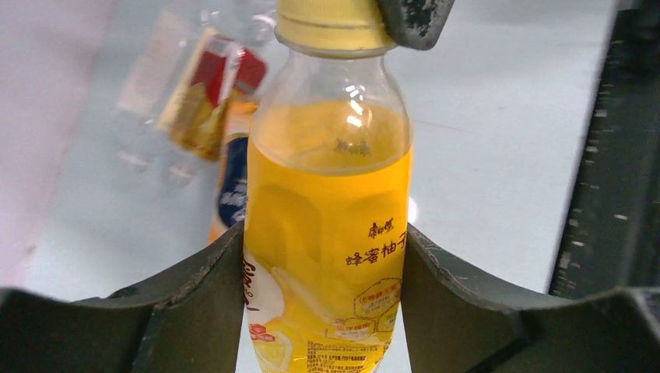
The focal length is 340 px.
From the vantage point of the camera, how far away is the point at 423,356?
101mm

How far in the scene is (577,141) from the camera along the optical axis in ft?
0.975

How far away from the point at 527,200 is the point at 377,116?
274 millimetres

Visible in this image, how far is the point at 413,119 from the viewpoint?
0.352 meters

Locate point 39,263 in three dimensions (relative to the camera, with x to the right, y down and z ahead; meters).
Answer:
(-0.473, 0.123, 0.535)

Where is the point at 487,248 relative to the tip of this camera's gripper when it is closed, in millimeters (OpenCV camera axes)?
(146, 39, 160)

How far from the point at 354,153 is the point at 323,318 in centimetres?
6.7

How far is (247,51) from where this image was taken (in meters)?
0.376

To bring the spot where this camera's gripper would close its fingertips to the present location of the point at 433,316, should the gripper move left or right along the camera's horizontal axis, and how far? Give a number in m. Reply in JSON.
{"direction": "right", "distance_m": 0.030}

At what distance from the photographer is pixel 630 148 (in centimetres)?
28.1

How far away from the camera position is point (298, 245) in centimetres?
10.3

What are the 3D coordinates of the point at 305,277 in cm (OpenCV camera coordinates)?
(-0.9, 3.0, 11.1)

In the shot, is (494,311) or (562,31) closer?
(494,311)

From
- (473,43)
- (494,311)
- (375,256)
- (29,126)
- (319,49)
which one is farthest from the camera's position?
(29,126)

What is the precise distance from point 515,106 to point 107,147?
0.564 m

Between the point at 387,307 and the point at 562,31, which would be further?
the point at 562,31

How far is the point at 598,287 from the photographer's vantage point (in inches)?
10.76

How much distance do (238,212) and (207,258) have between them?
0.251m

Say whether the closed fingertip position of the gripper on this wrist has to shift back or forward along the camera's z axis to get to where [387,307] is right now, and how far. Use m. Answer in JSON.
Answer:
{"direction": "back", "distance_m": 0.025}

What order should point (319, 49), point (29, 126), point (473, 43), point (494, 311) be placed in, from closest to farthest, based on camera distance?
point (494, 311) < point (319, 49) < point (473, 43) < point (29, 126)

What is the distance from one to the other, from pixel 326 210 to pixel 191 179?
387 mm

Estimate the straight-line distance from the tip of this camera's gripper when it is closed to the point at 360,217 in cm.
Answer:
5.5

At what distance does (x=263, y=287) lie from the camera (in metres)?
0.120

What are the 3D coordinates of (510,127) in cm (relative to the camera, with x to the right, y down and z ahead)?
(17.0, -5.7, 31.9)

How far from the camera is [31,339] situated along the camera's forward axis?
0.133 feet

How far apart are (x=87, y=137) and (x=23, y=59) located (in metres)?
0.133

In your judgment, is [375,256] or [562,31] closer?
[375,256]
